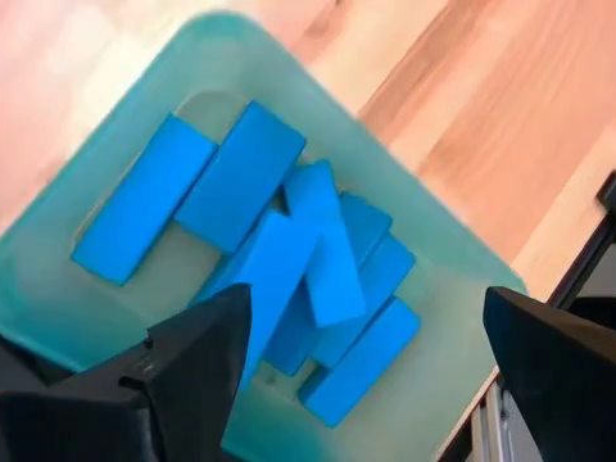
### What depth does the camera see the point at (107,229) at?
7.0 inches

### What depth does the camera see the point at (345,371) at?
8.6 inches

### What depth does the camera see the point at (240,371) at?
4.0 inches

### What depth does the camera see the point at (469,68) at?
9.3 inches

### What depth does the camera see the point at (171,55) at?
5.5 inches

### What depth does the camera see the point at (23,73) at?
7.1 inches

